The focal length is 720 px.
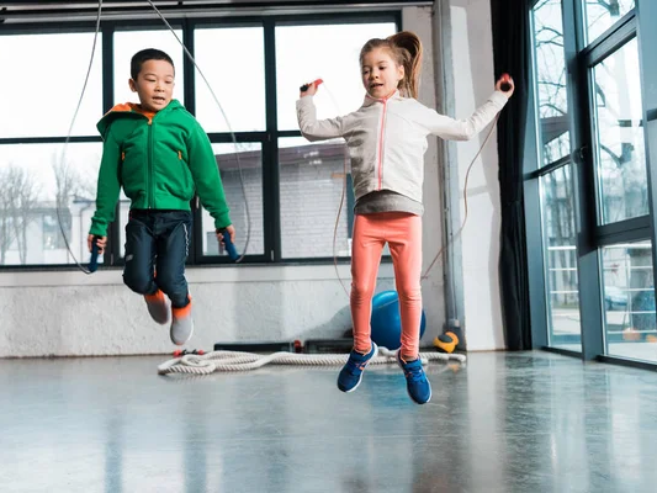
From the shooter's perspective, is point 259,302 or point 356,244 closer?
point 356,244

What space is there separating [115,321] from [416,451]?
187 inches

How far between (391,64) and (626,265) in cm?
261

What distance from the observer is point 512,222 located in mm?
5722

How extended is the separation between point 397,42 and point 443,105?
381 centimetres

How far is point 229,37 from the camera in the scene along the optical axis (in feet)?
21.7

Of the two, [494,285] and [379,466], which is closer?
[379,466]

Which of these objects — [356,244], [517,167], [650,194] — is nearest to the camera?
[356,244]

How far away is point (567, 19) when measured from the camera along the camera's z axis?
490 centimetres

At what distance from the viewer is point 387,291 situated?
5.86 meters

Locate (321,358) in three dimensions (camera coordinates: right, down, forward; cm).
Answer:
(-5, 75, 483)

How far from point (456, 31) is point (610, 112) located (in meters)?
1.87

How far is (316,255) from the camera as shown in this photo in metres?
6.49

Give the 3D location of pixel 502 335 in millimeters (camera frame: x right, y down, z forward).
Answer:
(1404, 722, 5847)

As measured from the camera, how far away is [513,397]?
10.5ft

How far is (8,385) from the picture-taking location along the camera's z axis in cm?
418

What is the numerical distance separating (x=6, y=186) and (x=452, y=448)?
556 centimetres

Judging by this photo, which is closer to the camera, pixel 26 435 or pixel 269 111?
pixel 26 435

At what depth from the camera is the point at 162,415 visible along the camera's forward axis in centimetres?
293

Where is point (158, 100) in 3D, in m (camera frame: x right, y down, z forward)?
(-0.71, -0.61, 3.00)

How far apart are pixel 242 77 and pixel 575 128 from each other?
3.10 m

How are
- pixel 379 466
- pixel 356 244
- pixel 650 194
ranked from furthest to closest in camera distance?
pixel 650 194, pixel 356 244, pixel 379 466

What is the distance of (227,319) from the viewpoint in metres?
6.40
